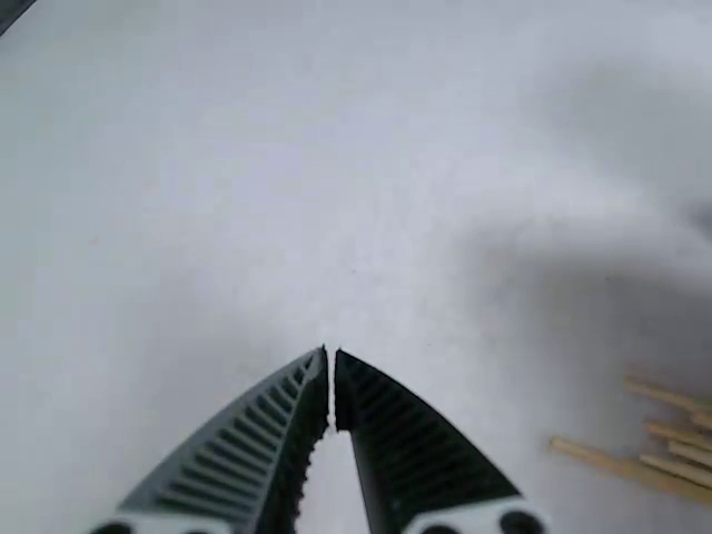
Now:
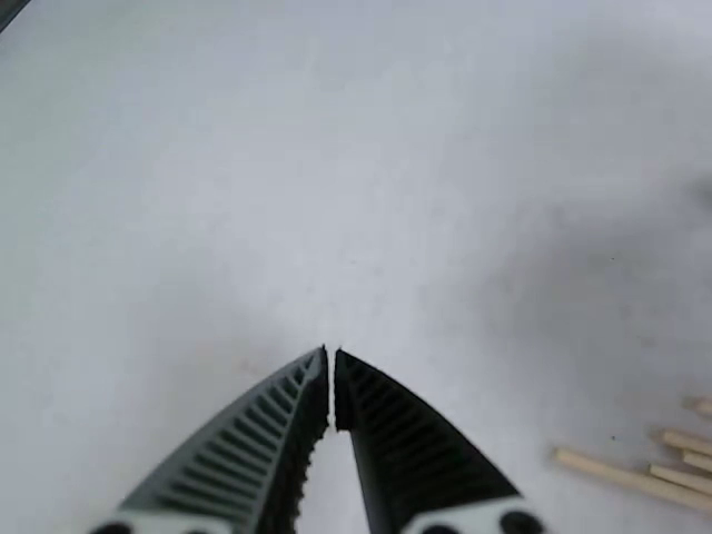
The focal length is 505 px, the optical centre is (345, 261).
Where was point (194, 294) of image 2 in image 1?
[191, 298]
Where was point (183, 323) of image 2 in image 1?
[180, 327]
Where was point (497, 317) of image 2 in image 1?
[490, 317]
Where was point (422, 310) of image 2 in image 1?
[417, 311]
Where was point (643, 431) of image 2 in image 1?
[632, 422]
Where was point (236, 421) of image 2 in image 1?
on the gripper
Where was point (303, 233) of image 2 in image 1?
[299, 237]
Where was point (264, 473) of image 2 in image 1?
on the gripper
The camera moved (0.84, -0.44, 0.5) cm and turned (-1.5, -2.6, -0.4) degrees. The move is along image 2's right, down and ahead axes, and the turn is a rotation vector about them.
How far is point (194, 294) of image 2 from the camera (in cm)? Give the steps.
Match in image 1: (191, 298)
Lens distortion: small
With the camera's turn undone = (191, 298) rotated by (1.5, 2.6, 0.4) degrees = (216, 283)
Disparity in x = 216 - 194 = 22 px
Pixels from centre = 216 - 345 = -129 px
Depth = (focal length × move right - pixels from centre × move ahead) / disparity = (505 × 0.84 - (-129) × 0.5) / 22 = (424.2 - (-64.5)) / 22 = 488.7 / 22 = 22.2 cm
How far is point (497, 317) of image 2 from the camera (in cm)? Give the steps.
Match in image 1: (490, 317)
Lens distortion: small
With the camera's turn undone = (490, 317) rotated by (1.5, 2.6, 0.4) degrees = (514, 305)
Disparity in x = 514 - 497 = 17 px
Pixels from centre = 514 - 345 = 169 px
Depth = (focal length × move right - pixels from centre × move ahead) / disparity = (505 × 0.84 - 169 × 0.5) / 17 = (424.2 - 84.5) / 17 = 339.7 / 17 = 20.0 cm
